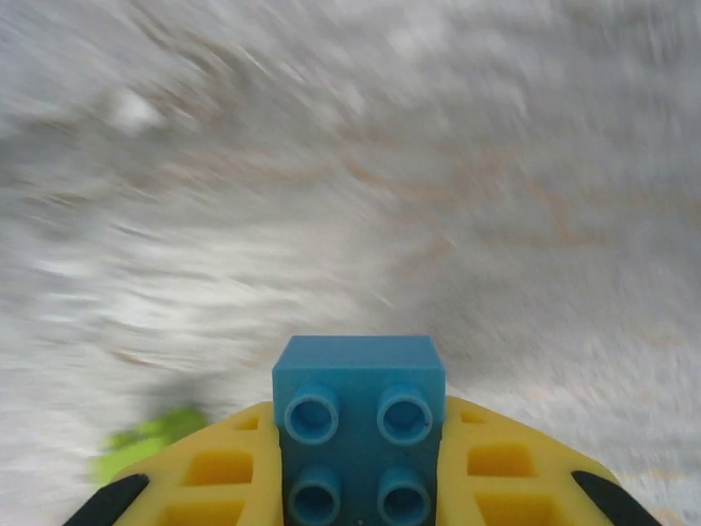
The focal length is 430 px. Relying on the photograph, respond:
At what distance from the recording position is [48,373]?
19.6cm

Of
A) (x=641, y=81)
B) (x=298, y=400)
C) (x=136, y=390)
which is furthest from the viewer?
(x=136, y=390)

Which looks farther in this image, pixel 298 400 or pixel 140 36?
pixel 140 36

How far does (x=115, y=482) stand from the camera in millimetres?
61

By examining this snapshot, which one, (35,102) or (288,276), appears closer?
(288,276)

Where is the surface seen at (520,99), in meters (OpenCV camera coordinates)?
(0.066, -0.065, 0.167)

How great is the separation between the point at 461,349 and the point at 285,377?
10.3cm

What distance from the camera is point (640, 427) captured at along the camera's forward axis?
15.2 centimetres

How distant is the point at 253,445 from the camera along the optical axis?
7.2cm

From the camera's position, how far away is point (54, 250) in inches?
7.87

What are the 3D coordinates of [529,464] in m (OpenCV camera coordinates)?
(0.027, 0.031, 0.065)

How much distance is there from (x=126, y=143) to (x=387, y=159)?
12.2 cm

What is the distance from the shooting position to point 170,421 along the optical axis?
16.4 centimetres

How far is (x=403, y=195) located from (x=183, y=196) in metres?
0.097

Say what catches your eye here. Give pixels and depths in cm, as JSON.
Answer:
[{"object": "light blue brick", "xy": [358, 378], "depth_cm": 7.8}]

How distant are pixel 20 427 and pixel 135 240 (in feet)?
0.339

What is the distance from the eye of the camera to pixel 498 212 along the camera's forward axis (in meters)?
0.166

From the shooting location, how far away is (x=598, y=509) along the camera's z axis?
0.053m
